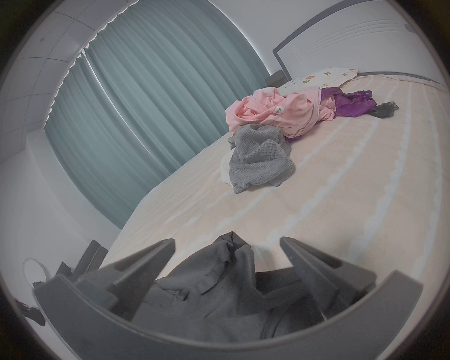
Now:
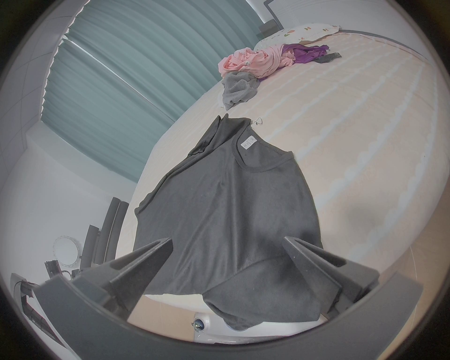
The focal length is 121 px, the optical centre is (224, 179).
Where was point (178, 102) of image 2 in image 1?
[176, 153]
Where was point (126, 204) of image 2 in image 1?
[105, 250]
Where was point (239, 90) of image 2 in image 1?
[263, 160]
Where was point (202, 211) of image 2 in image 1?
out of view
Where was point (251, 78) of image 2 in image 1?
[280, 138]
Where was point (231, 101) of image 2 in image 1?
[249, 183]
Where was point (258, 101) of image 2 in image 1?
[312, 194]
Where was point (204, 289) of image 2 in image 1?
out of view
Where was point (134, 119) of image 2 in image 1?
[128, 163]
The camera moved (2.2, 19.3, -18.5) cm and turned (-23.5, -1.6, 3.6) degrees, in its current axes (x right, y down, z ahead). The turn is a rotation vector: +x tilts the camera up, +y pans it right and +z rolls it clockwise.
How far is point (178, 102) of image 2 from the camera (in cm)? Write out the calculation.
Same point in image 1: (176, 153)
Lens distortion: too large to triangulate
Estimated depth ≈ 132.2 cm
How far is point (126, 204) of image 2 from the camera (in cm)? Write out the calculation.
Same point in image 1: (105, 250)
Lens distortion: too large to triangulate
Estimated depth ≈ 186.3 cm
